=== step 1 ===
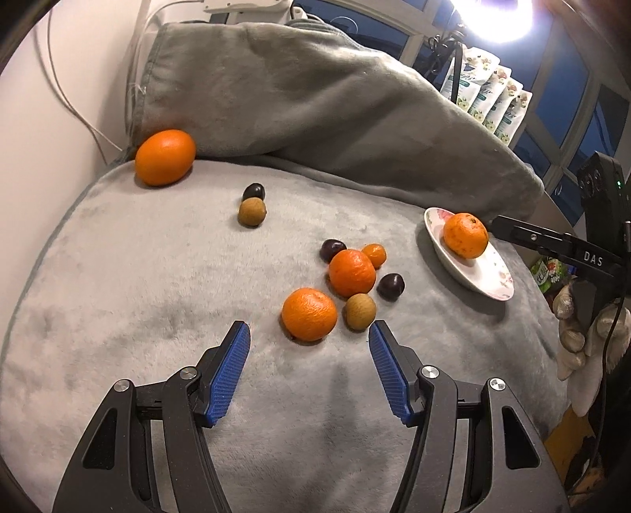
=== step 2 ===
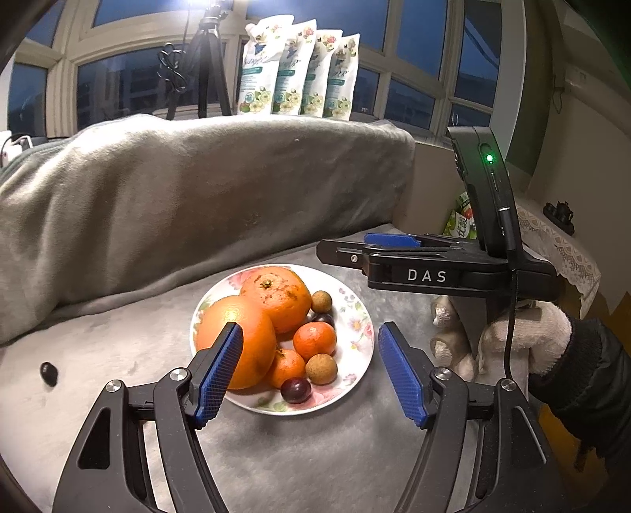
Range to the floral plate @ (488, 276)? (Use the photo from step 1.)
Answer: Roughly 11.6 inches.
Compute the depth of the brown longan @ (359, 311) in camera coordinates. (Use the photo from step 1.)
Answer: Depth: 6.9 inches.
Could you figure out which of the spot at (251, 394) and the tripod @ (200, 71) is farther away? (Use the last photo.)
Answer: Probably the tripod @ (200, 71).
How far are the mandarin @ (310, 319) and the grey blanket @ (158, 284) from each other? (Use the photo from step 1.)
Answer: 4.5 inches or so.
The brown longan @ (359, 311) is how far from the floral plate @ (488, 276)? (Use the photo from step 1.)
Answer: roughly 10.4 inches
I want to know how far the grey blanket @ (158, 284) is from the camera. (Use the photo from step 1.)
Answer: 6.0 inches.
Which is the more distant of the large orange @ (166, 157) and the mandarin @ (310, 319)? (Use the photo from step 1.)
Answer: That's the large orange.
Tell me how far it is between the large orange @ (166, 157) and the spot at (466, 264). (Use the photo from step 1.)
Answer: ~16.2 inches
